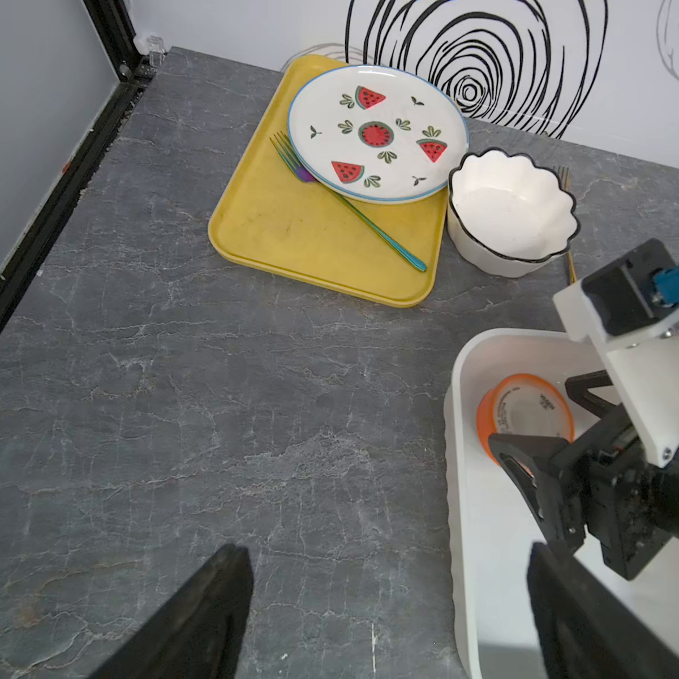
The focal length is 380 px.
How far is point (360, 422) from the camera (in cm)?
32.1
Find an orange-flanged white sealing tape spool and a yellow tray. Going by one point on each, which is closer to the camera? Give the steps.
Orange-flanged white sealing tape spool: at (522, 406), depth ≈ 30.4 cm
Yellow tray: at (280, 227), depth ≈ 38.4 cm
Comparison: 30.4 < 38.4
Closer to the camera: orange-flanged white sealing tape spool
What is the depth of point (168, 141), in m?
0.41
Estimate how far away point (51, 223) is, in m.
0.37
